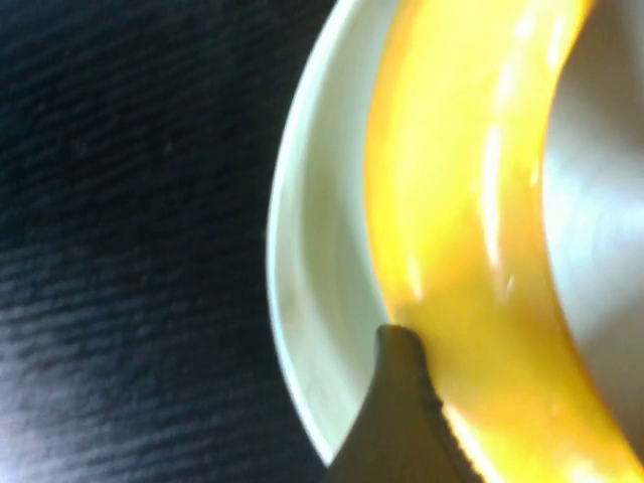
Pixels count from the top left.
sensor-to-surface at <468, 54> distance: 4.1 inches
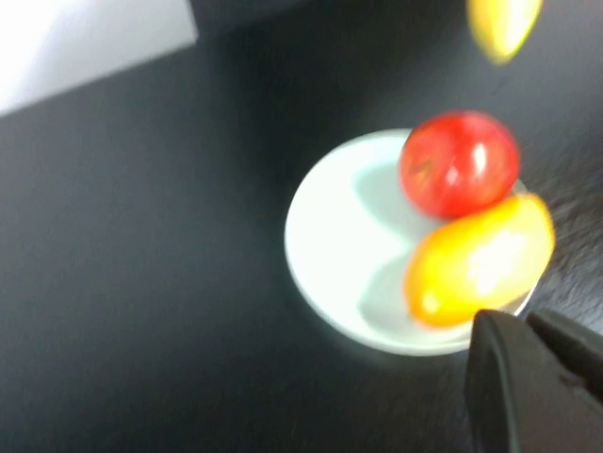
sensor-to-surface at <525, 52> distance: 19.3 inches
